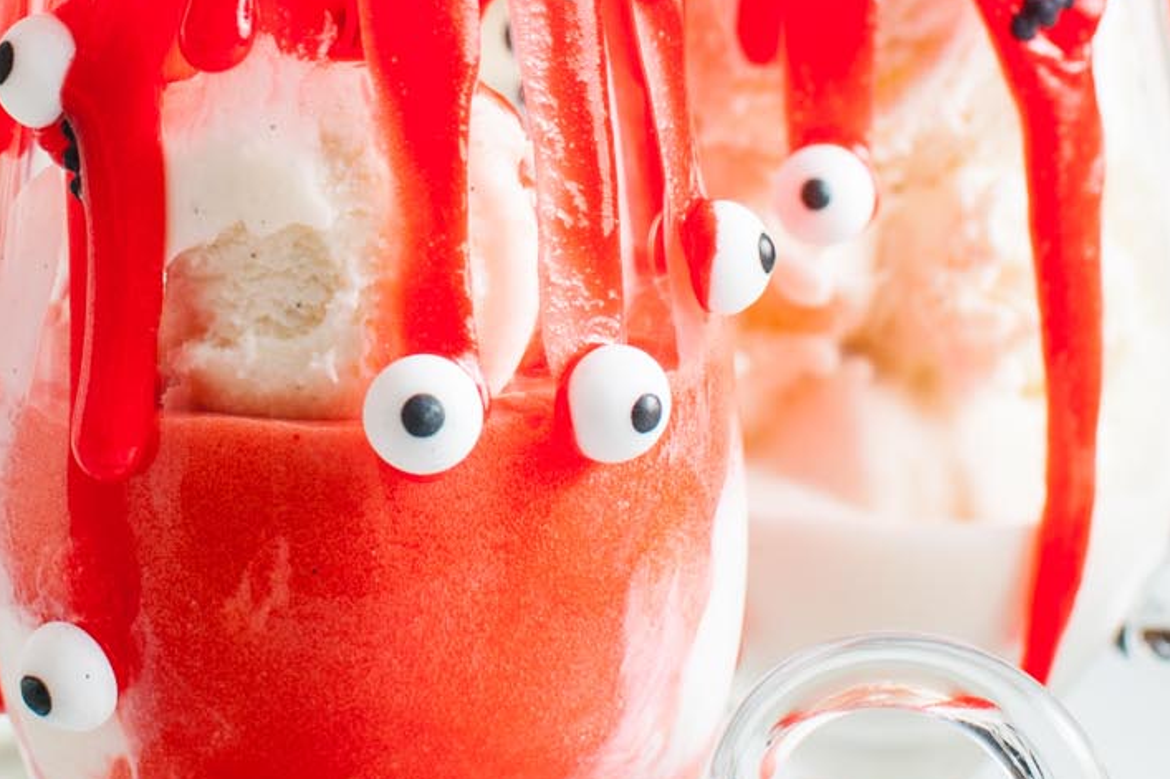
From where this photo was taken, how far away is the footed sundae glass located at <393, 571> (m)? 0.454 m.
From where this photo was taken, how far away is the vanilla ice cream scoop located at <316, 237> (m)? 0.454 m.
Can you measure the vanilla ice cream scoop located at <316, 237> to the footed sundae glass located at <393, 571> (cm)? 3.0 cm.
